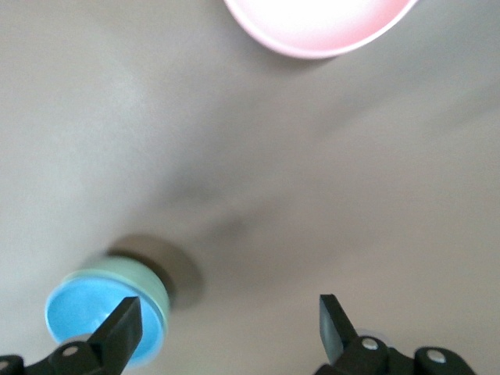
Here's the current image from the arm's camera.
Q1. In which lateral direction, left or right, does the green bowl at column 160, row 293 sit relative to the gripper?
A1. left

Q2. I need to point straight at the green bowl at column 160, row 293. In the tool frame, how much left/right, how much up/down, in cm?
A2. left 8.9 centimeters and down 7.6 centimeters

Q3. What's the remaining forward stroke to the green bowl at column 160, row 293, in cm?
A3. 16.4 centimeters

